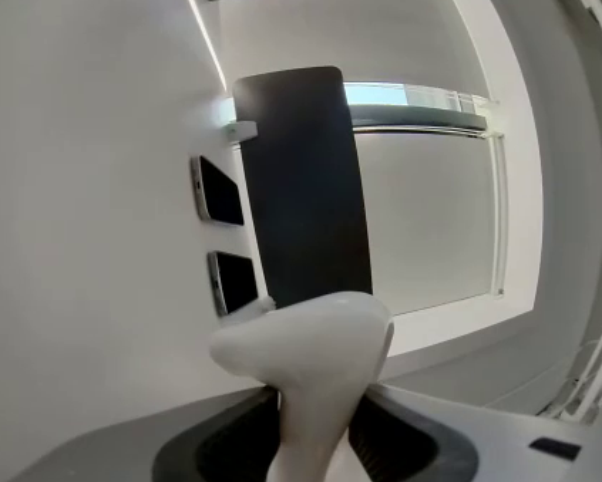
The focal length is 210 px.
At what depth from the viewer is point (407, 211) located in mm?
727

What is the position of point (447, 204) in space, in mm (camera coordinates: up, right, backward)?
(161, 549, -729)

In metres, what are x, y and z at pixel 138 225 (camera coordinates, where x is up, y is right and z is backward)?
(0.015, -0.112, -0.133)

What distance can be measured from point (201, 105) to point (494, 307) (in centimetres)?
112.4

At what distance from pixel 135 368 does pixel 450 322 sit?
0.90 meters

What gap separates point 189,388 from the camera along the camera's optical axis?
0.438 ft

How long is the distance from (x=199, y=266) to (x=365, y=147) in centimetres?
68.1

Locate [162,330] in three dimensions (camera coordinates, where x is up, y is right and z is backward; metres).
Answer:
(-0.060, -0.100, -0.130)

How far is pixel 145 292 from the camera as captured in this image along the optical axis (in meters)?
0.13

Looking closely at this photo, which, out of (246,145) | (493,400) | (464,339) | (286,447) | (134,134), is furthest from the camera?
(493,400)

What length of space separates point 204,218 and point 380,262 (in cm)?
65.0

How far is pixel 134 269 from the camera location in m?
0.12

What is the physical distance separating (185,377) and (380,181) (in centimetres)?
75.1

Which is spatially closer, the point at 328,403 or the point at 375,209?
the point at 328,403

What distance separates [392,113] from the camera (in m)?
0.69

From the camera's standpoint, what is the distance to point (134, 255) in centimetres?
12.3

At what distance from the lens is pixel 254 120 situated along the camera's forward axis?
0.43 metres

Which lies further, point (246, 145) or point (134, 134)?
point (246, 145)

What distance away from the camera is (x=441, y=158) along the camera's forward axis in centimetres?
71.3

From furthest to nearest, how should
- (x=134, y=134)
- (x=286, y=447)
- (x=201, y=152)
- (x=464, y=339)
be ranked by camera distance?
(x=464, y=339), (x=201, y=152), (x=134, y=134), (x=286, y=447)

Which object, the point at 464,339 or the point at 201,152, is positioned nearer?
the point at 201,152

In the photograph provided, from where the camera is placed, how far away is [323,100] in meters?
0.43

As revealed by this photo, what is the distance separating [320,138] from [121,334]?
0.45 m
